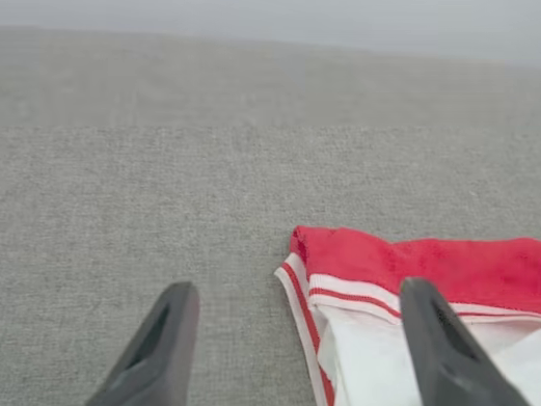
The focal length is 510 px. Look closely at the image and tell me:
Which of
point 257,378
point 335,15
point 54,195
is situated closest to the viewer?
point 257,378

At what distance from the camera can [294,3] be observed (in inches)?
20.84

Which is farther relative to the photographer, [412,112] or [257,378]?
[412,112]

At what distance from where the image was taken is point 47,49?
14.24 inches

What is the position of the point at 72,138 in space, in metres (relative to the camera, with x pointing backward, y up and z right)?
(-0.292, 0.036, -0.110)

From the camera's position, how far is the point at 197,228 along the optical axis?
0.811 feet

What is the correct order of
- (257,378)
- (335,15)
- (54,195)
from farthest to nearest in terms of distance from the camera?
(335,15)
(54,195)
(257,378)

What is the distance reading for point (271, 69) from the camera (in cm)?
35.4

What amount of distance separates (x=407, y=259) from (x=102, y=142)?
17.8 cm

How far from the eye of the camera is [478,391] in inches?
2.62

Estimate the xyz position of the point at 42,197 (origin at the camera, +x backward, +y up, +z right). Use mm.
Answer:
(-258, 2, -112)

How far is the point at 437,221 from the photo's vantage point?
0.849 feet

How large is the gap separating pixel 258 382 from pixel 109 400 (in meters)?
0.136

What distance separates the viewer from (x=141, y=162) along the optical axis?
0.919 ft

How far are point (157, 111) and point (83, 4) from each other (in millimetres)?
268

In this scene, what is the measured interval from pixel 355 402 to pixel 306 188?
127mm

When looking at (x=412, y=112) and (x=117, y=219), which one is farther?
(x=412, y=112)

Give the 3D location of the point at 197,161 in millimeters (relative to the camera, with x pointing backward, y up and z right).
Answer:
(-282, 22, -39)

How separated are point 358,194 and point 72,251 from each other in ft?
0.471

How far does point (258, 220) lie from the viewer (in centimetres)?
25.3

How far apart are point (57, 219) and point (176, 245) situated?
2.34 inches

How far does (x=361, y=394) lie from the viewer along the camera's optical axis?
172 millimetres
